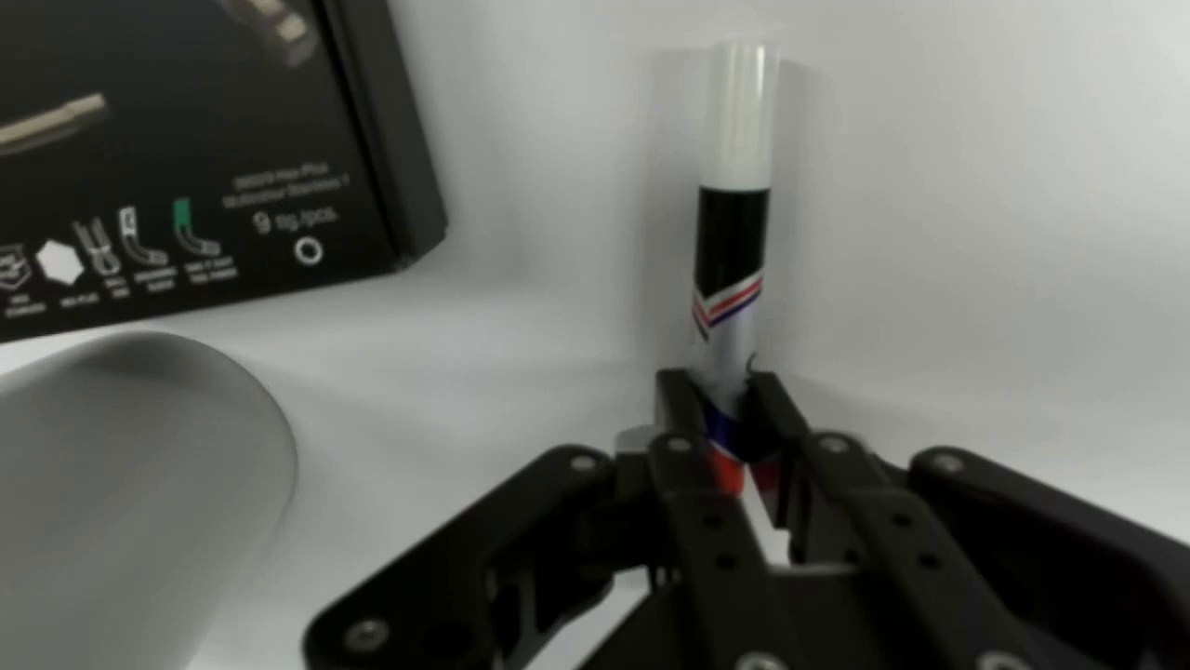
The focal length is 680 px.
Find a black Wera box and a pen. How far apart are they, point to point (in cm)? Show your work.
Black Wera box: at (217, 173), depth ≈ 12.7 cm
Pen: at (741, 96), depth ≈ 14.0 cm
Offset across the image ≈ 10.2 cm
Depth offset = 14.0 − 12.7 = 1.3 cm
Total distance = √(offset across the image² + depth offset²) = √(10.2² + 1.3²) = 10.3 cm
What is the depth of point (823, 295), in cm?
16.8
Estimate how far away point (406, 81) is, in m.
0.15
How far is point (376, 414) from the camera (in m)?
0.18
